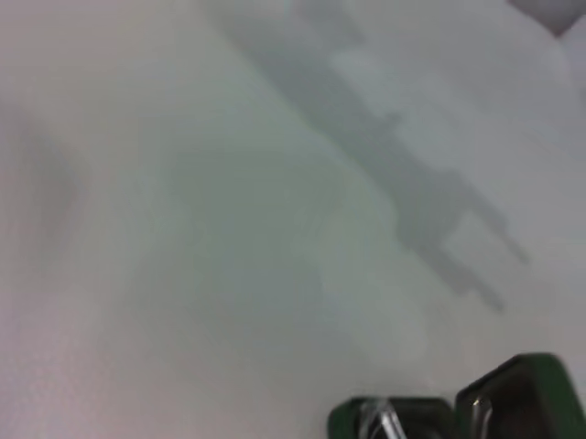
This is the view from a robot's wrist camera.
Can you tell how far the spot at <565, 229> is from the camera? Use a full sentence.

The distance from the camera to the spot at <565, 229> is 16.4 in.

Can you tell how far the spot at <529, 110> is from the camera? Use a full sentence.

The distance from the camera to the spot at <529, 110> is 20.2 in.

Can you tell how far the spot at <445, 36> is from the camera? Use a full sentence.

The distance from the camera to the spot at <445, 36> is 19.9 in.

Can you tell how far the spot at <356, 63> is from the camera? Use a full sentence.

The distance from the camera to the spot at <356, 63> is 15.9 in.

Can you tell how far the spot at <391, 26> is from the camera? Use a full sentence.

The distance from the camera to the spot at <391, 26> is 18.2 in.

